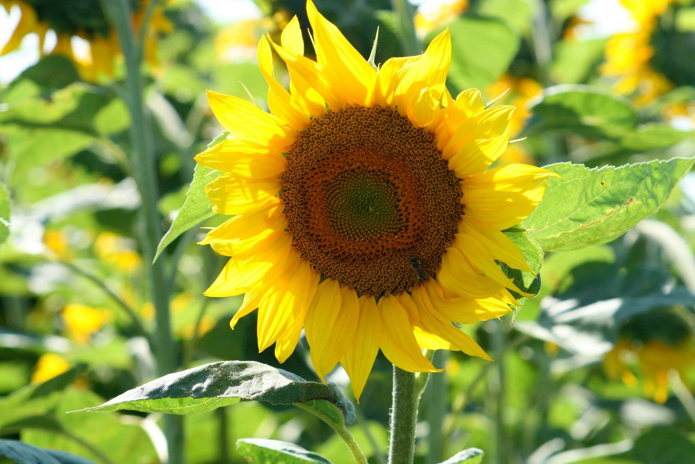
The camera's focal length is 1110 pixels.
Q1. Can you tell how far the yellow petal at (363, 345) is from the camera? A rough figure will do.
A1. 0.73 m

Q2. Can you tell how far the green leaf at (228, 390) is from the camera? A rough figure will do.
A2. 0.66 m

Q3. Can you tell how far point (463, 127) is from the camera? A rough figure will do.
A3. 0.69 m

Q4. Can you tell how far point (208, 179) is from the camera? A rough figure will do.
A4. 0.73 m

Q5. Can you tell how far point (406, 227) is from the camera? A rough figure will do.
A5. 0.75 m

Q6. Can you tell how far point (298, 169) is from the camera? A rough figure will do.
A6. 0.75 m

